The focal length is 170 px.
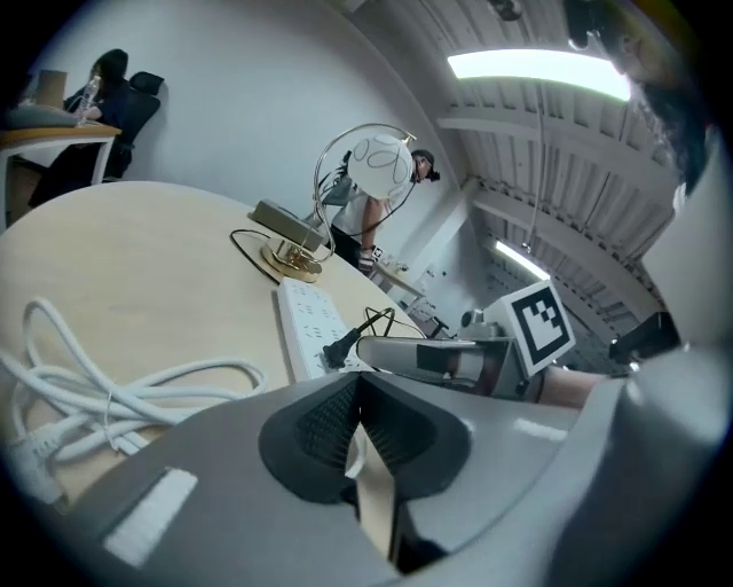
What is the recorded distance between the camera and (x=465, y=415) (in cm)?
5.0

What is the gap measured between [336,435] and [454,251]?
14.372 feet

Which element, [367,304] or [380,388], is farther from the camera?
[367,304]

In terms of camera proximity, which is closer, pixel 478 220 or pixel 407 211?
pixel 407 211

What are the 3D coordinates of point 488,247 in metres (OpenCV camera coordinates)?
(3.282, -1.191, 3.963)

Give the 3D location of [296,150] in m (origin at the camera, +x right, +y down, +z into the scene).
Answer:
(-0.622, -1.282, 1.256)

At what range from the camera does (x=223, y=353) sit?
12.6 centimetres

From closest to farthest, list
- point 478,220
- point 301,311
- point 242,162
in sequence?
point 301,311, point 242,162, point 478,220

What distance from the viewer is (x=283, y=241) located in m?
0.393

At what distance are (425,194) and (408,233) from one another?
0.697 m

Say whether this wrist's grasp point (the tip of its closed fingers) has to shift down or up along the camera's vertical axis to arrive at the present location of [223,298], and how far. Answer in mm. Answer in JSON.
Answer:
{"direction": "up", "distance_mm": 45}

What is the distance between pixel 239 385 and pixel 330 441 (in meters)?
0.089

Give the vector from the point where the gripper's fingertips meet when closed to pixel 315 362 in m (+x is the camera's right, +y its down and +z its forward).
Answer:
(-0.057, 0.017, 0.051)

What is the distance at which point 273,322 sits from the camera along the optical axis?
0.202m

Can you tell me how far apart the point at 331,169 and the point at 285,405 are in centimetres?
199.7

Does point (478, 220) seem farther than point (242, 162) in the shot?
Yes

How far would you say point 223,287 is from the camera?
188 mm

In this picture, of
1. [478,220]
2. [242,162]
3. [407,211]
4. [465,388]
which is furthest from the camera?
[478,220]

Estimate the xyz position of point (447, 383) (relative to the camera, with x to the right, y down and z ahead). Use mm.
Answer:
(67, 75, 124)

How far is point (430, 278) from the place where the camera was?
3.866 metres

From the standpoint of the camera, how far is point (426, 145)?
6.125ft

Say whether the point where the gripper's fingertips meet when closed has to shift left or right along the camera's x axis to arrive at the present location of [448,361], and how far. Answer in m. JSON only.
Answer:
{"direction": "right", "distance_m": 0.058}

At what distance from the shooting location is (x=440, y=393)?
0.232 feet

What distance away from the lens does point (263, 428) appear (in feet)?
0.150

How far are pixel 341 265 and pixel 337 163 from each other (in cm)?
148.8

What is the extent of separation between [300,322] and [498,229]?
4.880 meters

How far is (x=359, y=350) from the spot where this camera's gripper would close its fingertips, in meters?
0.049
